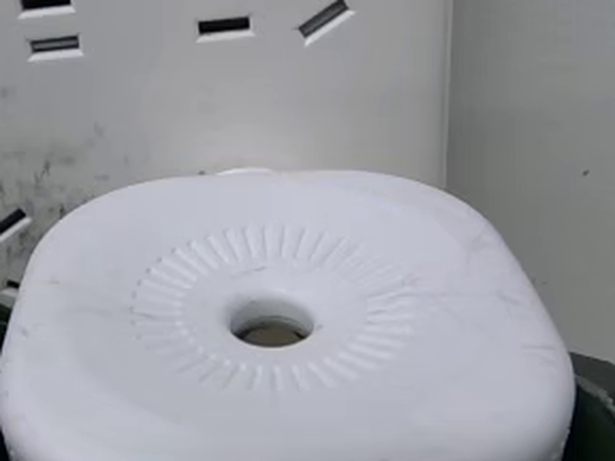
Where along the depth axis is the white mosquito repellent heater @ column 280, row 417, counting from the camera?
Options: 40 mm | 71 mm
71 mm
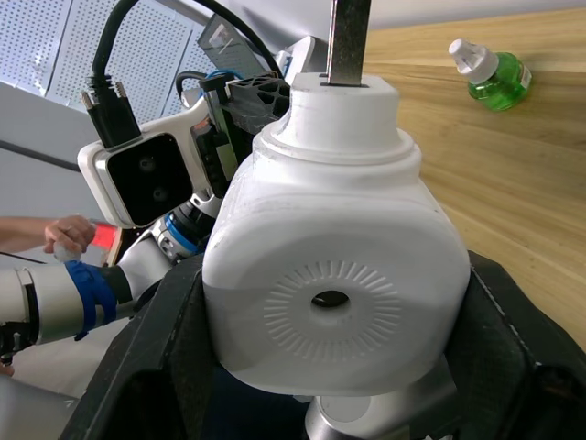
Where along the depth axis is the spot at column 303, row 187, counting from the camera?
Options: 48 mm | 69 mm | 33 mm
69 mm
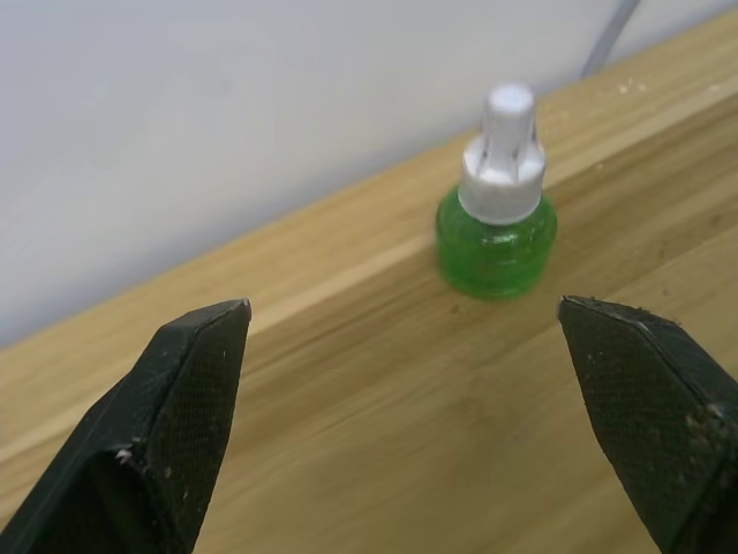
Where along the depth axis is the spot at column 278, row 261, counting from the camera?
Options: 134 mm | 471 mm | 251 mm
251 mm
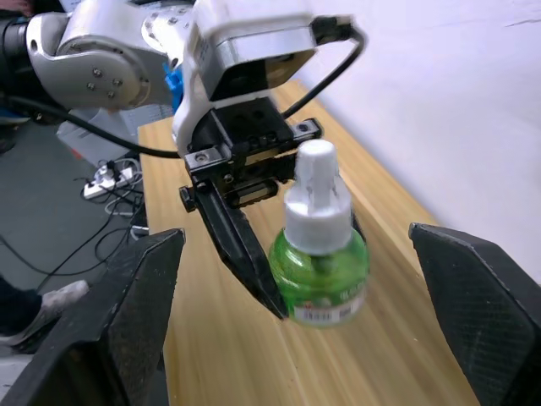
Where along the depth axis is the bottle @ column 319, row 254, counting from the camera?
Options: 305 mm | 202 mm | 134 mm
134 mm
